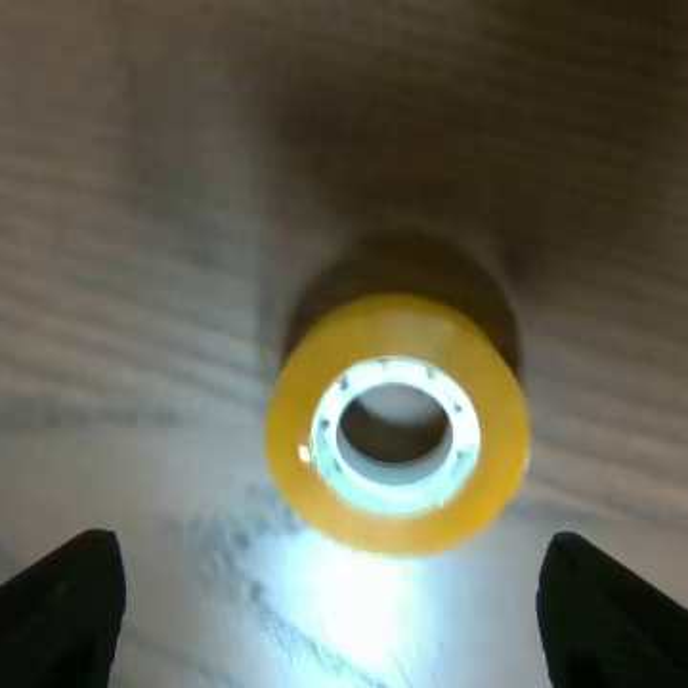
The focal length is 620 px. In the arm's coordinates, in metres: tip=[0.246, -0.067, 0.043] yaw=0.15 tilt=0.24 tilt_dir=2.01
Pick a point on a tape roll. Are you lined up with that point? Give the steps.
Tape roll: pixel (394, 507)
Spot straight below the gripper: (335, 460)
Offset right in the image: about 0.013 m
Offset up in the image: about -0.010 m
Image right, in the arm's axes = (cos(yaw), sin(yaw)) = (cos(0.15), sin(0.15)) = (0.989, 0.149)
Image up, in the arm's axes = (-sin(yaw), cos(yaw)) = (-0.149, 0.989)
Move = offset right * image right + offset up * image up = 0.013 * (0.989, 0.149) + (-0.010) * (-0.149, 0.989) = (0.014, -0.008) m
Target = tip + move = (0.246, -0.067) + (0.014, -0.008) = (0.260, -0.075) m
Length of the move = sqrt(0.014^2 + (-0.008)^2) = 0.016 m
Lined up (within 0.02 m)? 0.016 < 0.02, so yes
